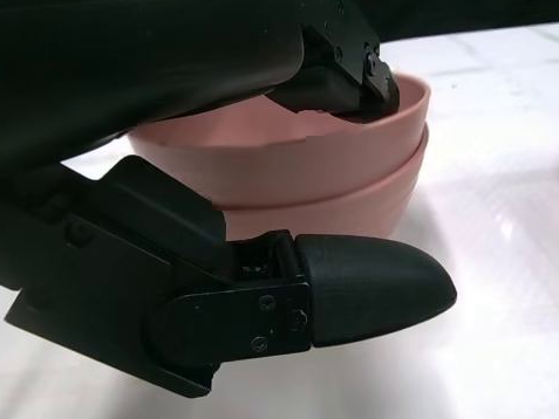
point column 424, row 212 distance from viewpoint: 9.4 inches
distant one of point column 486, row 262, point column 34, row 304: point column 486, row 262
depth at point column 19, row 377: 7.2 inches
